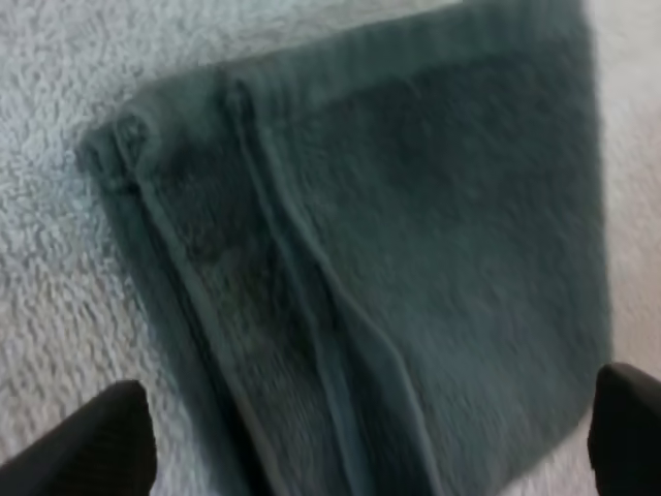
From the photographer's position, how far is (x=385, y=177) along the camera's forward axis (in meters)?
0.127

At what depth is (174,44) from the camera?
0.137m

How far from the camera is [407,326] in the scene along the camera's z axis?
12.9 centimetres

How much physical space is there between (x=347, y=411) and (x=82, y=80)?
0.082 metres

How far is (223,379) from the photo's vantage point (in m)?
0.140

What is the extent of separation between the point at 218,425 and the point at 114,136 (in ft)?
0.214

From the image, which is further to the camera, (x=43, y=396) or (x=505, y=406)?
(x=505, y=406)

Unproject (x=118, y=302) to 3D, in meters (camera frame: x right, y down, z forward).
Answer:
(-0.045, 0.009, 0.125)

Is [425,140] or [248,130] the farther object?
[425,140]

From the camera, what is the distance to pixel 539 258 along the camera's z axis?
0.156 meters

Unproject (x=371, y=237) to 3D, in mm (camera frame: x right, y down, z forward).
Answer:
(5, -4, 124)

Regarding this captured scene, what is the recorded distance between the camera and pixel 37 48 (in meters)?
0.118

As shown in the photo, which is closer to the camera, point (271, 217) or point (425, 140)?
point (271, 217)

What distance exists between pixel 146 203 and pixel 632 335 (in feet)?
0.535

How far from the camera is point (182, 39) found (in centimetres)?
13.9

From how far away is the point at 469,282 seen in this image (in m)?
0.141

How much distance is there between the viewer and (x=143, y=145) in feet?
0.424

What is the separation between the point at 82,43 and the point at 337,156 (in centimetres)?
5.5

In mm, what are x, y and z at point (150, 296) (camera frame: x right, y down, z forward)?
(-40, 8, 130)

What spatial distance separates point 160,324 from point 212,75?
0.180 ft

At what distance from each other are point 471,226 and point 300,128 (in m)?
0.049
